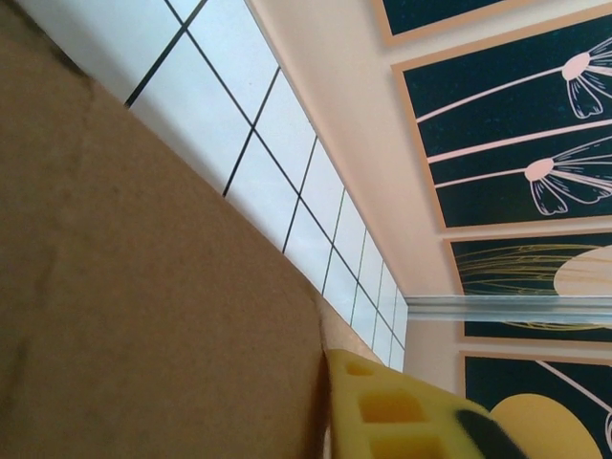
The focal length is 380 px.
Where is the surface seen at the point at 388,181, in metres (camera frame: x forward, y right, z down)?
(0.569, 0.127, -0.076)

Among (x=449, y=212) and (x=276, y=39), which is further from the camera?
(x=449, y=212)

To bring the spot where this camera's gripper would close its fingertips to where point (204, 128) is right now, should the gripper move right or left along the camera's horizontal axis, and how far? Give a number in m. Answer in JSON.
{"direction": "left", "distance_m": 0.079}

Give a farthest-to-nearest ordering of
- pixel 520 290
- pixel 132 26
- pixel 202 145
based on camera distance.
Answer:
pixel 520 290 > pixel 202 145 > pixel 132 26

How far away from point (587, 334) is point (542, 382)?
129mm

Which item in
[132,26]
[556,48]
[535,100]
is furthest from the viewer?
[535,100]

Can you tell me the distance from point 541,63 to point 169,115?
0.370 metres

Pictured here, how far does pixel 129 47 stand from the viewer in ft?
0.779

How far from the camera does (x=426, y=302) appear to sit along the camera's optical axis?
855 millimetres

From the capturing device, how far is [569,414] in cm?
65.9

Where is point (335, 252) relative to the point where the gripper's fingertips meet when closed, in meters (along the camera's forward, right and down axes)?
(0.401, 0.039, -0.006)

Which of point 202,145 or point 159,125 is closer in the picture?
point 159,125

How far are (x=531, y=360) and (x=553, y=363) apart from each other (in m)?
0.036

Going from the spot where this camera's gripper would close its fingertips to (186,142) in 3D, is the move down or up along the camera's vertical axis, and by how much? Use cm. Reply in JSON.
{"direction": "up", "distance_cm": 10.0}

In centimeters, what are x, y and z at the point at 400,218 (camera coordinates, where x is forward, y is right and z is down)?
(63.9, 16.2, -2.2)

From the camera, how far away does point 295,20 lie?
0.396 m

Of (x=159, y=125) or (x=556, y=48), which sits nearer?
(x=159, y=125)

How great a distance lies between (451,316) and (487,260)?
0.193 m

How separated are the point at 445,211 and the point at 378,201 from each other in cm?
10.8

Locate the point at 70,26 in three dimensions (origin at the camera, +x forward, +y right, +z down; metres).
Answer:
(0.204, -0.128, -0.112)

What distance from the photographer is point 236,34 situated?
0.338 m

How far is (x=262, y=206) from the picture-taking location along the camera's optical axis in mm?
356

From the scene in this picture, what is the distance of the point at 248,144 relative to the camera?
34.3 centimetres

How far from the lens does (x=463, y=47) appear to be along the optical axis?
387 millimetres

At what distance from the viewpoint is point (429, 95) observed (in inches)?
17.32

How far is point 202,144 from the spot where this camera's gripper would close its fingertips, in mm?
234

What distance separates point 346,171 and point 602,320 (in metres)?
0.589
